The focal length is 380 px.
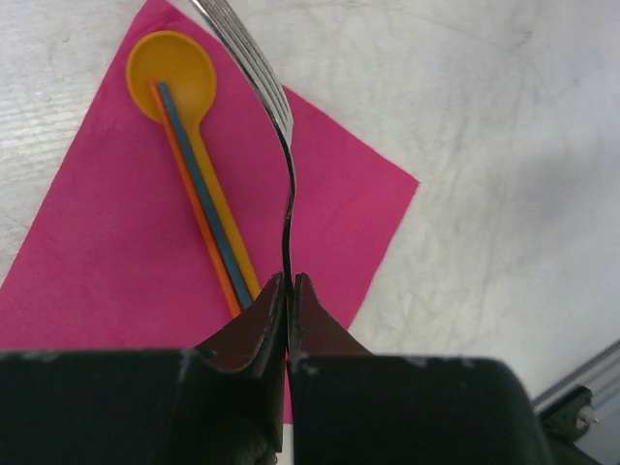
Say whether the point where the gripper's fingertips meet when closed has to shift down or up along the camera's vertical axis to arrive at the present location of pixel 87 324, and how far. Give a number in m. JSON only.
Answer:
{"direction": "down", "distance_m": 0.030}

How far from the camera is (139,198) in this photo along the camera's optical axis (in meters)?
0.201

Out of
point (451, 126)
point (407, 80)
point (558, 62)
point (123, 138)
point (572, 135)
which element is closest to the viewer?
point (123, 138)

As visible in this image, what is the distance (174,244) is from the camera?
0.703ft

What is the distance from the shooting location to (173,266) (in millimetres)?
217

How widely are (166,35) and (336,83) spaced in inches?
4.04

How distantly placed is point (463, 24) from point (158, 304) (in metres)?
0.275

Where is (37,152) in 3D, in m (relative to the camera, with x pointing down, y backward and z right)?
(-0.040, -0.179, -0.129)

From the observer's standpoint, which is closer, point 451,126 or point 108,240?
point 108,240

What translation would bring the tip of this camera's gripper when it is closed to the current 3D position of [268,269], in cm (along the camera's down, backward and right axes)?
(0.4, -9.3, -2.0)

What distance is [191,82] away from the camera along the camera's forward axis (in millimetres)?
191

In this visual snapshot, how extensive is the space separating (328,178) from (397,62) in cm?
9.0

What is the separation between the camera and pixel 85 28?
0.579 feet

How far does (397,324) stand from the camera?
0.987ft

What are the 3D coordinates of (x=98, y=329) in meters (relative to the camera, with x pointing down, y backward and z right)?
(0.051, -0.207, -0.115)

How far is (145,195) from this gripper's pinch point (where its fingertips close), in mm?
105

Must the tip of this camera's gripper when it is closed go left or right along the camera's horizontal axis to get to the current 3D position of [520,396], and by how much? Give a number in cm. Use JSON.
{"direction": "right", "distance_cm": 2.3}

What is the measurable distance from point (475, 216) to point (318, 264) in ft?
0.475

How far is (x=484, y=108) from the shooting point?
290 millimetres

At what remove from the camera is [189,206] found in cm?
21.3

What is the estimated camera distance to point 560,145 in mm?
336

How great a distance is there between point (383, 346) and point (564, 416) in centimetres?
29.2

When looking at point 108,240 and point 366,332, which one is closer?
point 108,240

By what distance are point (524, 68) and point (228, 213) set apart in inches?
10.27

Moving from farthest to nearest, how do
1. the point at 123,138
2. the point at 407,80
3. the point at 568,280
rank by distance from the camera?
the point at 568,280 → the point at 407,80 → the point at 123,138

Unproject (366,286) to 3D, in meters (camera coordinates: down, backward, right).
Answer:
(0.036, -0.277, 0.043)
